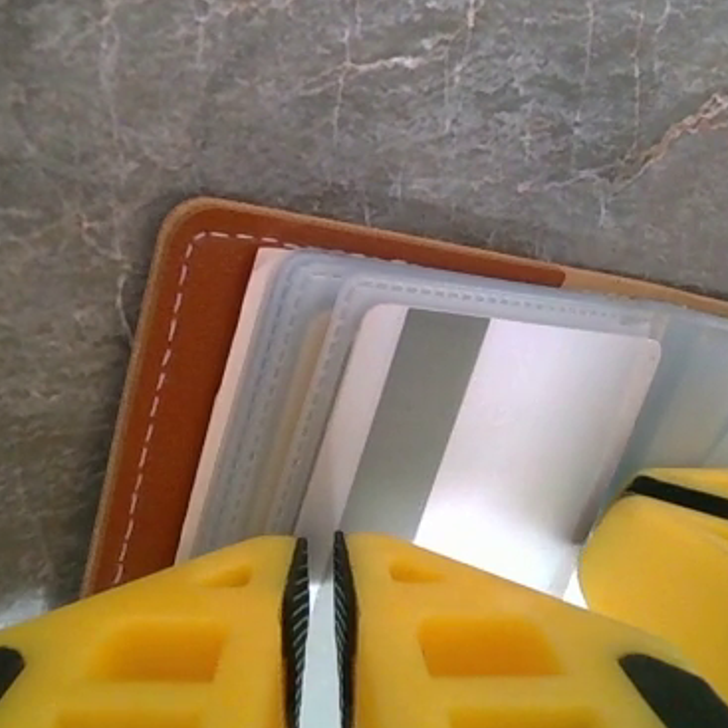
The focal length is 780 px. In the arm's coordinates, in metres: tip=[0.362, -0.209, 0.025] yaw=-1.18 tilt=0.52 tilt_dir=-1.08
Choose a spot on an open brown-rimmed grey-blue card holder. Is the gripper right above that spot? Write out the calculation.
Open brown-rimmed grey-blue card holder: at (159, 397)
Where the gripper would land: (269, 506)
Error right in the image ~ -0.014 m
Error up in the image ~ 0.024 m
Image right, in the arm's axes = (cos(yaw), sin(yaw)) = (cos(-1.18), sin(-1.18)) = (0.381, -0.925)
Image up, in the arm's axes = (-sin(yaw), cos(yaw)) = (0.925, 0.381)
Move = error right * image right + error up * image up = -0.014 * (0.381, -0.925) + 0.024 * (0.925, 0.381) = (0.017, 0.022) m
Target = tip + move = (0.362, -0.209) + (0.017, 0.022) = (0.379, -0.187) m
Length of the move = sqrt(0.017**2 + 0.022**2) = 0.028 m
Lined up (within 0.02 m)? 0.028 >= 0.02, so no
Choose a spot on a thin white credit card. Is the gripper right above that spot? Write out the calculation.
Thin white credit card: at (516, 417)
Where the gripper would land: (269, 506)
Error right in the image ~ 0.034 m
Error up in the image ~ 0.007 m
Image right, in the arm's axes = (cos(yaw), sin(yaw)) = (cos(-1.18), sin(-1.18)) = (0.381, -0.925)
Image up, in the arm's axes = (-sin(yaw), cos(yaw)) = (0.925, 0.381)
Move = error right * image right + error up * image up = 0.034 * (0.381, -0.925) + 0.007 * (0.925, 0.381) = (0.019, -0.029) m
Target = tip + move = (0.362, -0.209) + (0.019, -0.029) = (0.381, -0.238) m
Length of the move = sqrt(0.019**2 + (-0.029)**2) = 0.035 m
Lined up (within 0.02 m)? 0.035 >= 0.02, so no
